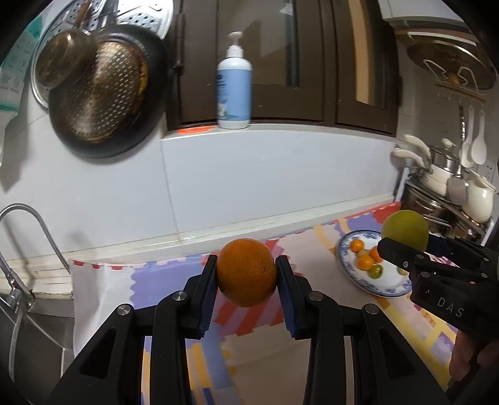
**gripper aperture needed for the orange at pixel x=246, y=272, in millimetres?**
32 mm.

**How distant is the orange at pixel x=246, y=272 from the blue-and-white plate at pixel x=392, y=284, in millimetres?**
375 mm.

